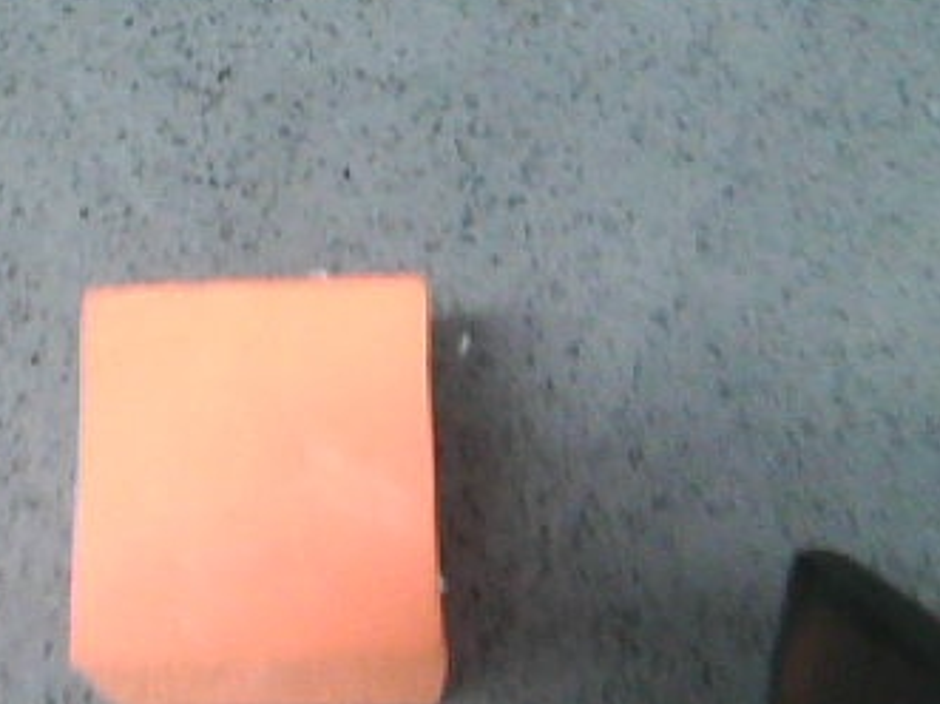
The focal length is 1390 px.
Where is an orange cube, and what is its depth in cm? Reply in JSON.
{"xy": [254, 518], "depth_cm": 22.1}
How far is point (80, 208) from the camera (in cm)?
31.6
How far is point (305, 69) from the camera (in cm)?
33.1
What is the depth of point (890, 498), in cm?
28.2
